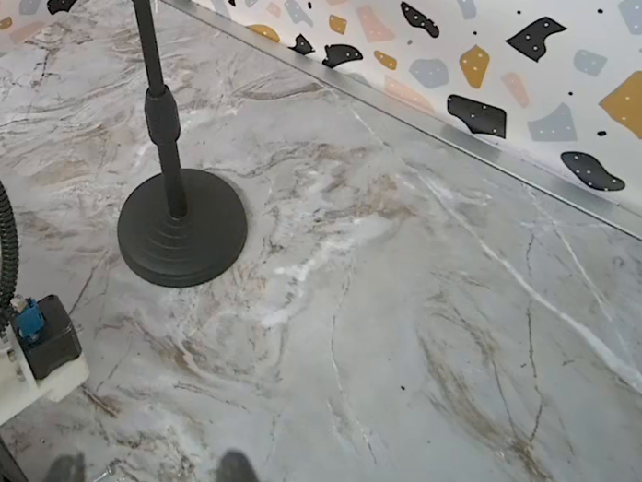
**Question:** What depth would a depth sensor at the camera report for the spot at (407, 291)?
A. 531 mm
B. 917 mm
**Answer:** A.

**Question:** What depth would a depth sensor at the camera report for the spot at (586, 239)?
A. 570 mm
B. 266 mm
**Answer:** A.

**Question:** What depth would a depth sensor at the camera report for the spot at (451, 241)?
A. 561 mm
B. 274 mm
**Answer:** A.

